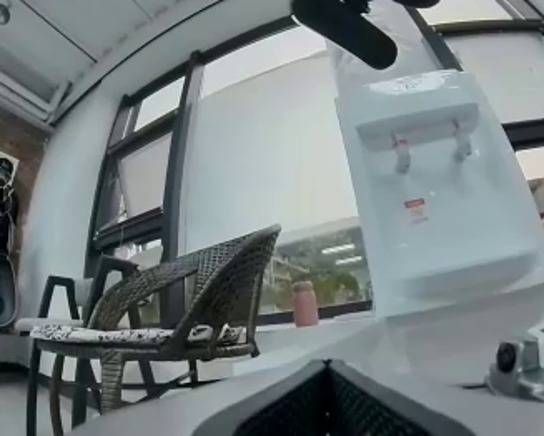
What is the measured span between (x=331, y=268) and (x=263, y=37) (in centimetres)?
190.3

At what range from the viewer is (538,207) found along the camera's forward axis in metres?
0.741

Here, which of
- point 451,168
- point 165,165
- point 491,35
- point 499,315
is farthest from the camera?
point 165,165

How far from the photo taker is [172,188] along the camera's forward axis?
1525 millimetres

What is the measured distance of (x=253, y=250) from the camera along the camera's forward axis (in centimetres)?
42.1

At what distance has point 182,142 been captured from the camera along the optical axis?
66.25 inches

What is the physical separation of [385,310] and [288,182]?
1.017m

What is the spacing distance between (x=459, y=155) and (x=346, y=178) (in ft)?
2.594

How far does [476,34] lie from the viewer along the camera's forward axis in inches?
41.05

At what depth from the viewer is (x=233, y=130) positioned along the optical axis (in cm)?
159.4

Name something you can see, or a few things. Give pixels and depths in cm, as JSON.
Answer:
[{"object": "wicker chair", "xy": [167, 317], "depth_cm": 125.5}]

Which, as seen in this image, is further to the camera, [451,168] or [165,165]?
[165,165]

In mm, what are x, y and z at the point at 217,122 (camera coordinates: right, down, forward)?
(-382, -650, 1696)

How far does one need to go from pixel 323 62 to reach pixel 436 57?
2.264ft

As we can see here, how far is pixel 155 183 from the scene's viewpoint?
185.4cm

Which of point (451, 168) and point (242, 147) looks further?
point (242, 147)

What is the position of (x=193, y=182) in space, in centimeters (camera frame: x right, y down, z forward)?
(-49.5, -22.8, 160.1)

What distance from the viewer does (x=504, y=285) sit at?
26.3cm
